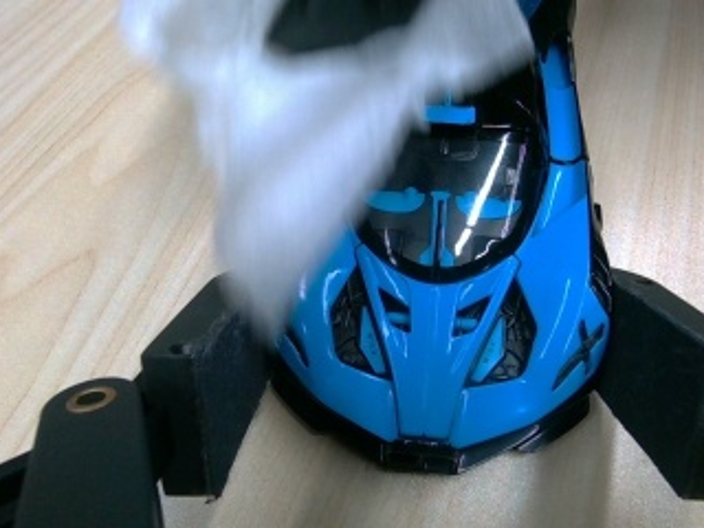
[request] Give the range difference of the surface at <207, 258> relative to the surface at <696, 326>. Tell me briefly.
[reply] 2.4in behind.
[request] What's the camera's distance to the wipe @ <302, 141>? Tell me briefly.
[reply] 3.1in, roughly.
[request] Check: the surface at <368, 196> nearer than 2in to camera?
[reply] no
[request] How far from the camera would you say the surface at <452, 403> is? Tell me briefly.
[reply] 3.0in, roughly.
